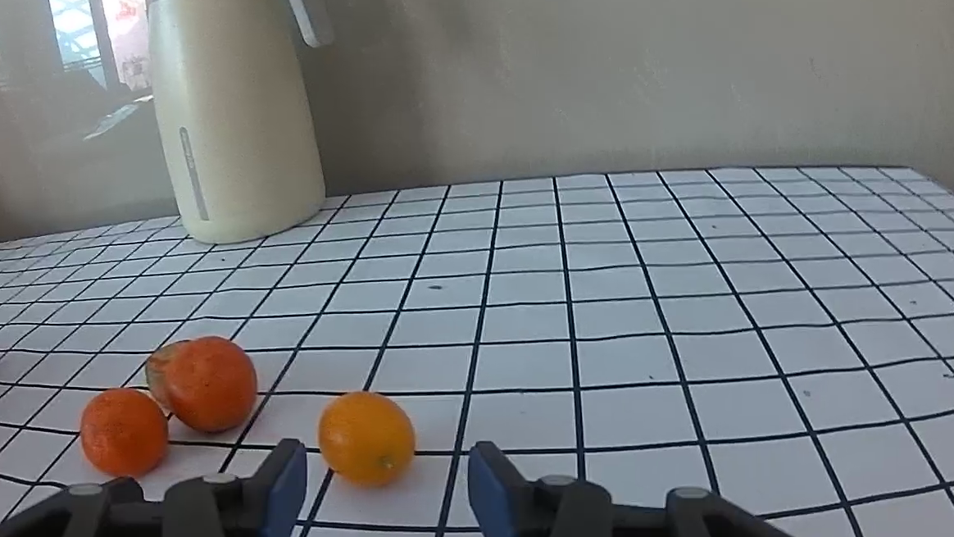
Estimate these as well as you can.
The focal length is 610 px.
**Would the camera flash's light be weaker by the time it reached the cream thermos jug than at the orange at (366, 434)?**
yes

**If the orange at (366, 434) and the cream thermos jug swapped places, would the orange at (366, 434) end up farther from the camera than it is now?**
yes

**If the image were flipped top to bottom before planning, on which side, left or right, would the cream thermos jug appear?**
left

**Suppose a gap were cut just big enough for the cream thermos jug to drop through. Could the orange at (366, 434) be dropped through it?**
yes

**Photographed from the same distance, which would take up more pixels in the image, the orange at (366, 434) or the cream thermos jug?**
the cream thermos jug

